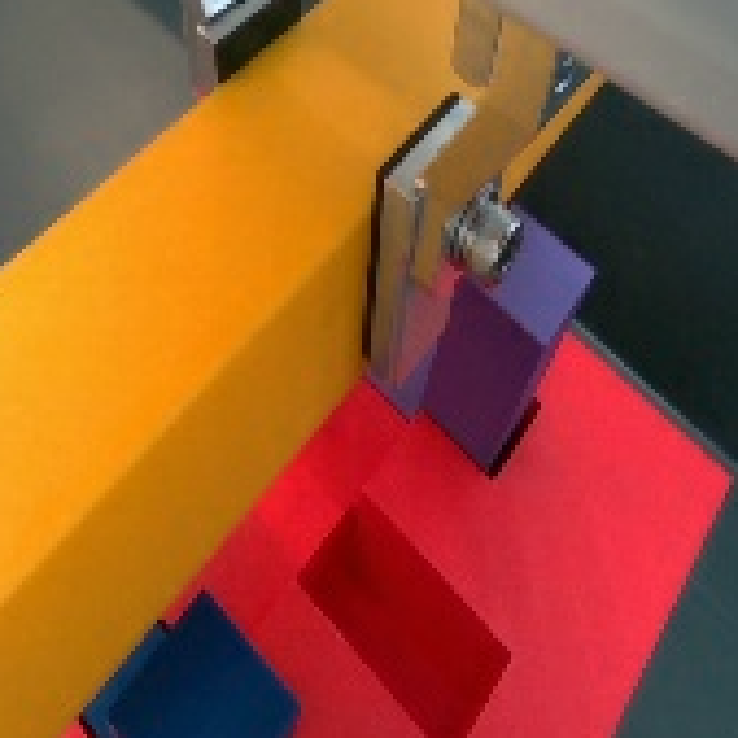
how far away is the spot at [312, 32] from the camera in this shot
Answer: 13.7 cm
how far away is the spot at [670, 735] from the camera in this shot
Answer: 27.0 cm
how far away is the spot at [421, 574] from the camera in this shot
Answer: 23.1 cm
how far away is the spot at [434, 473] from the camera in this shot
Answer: 23.9 cm
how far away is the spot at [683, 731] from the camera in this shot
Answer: 27.2 cm
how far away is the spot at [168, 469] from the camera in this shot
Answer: 9.4 cm
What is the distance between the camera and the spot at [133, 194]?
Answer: 11.0 cm
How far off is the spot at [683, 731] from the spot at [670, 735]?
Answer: 0.6 cm
